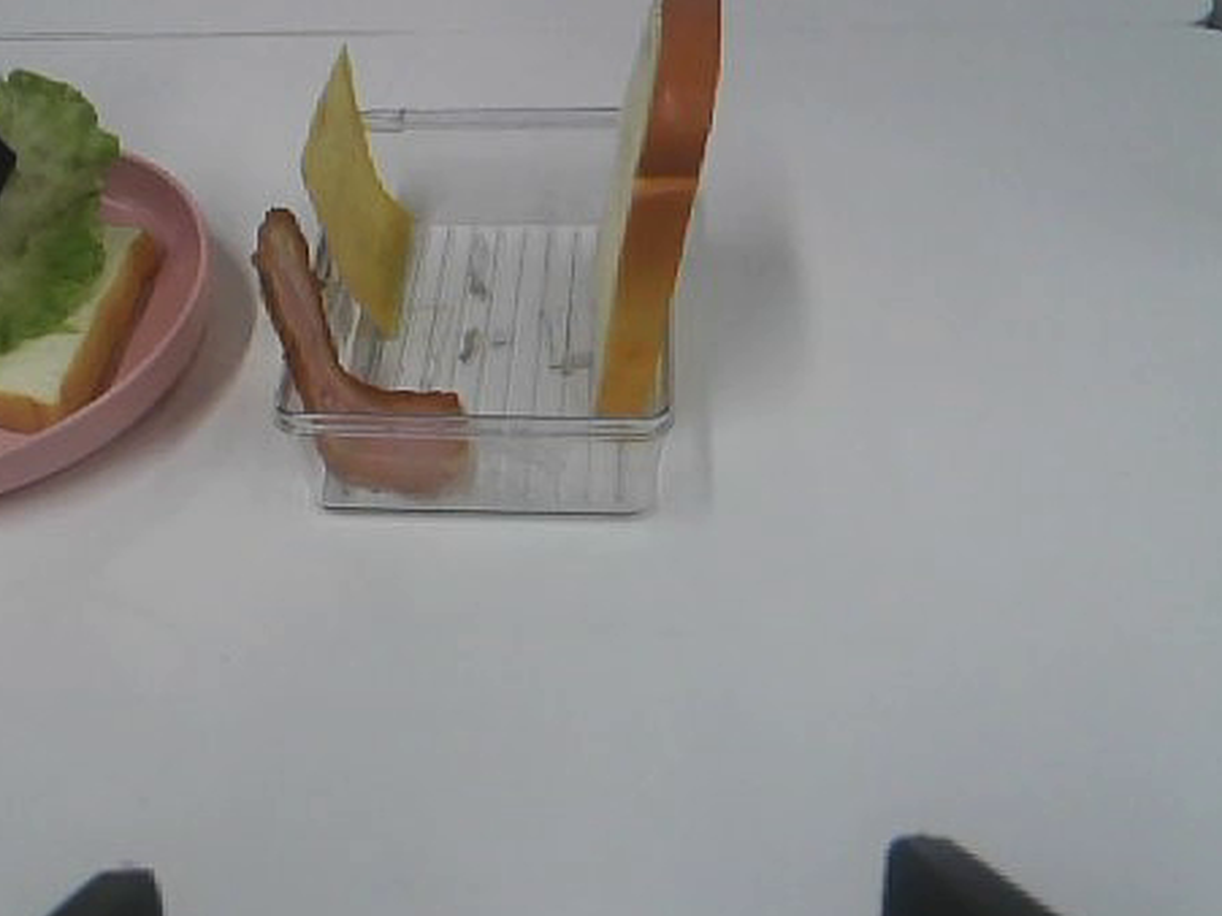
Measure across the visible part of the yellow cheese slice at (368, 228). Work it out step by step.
Real size ≈ 9.1 cm
Edge pixels: (319, 96), (401, 317)
Size in the image = √((401 − 319)² + (317 − 96)²) = 236 px
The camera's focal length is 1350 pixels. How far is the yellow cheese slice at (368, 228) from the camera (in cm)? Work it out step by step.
Distance from the camera = focal length × real size ÷ size in the image = 1350 × 9.1 ÷ 236 = 52.1 cm
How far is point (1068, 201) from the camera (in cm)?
57.5
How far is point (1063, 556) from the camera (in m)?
0.451
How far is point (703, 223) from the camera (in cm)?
57.9
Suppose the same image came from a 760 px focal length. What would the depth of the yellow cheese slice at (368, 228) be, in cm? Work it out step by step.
Distance from the camera = focal length × real size ÷ size in the image = 760 × 9.1 ÷ 236 = 29.3 cm
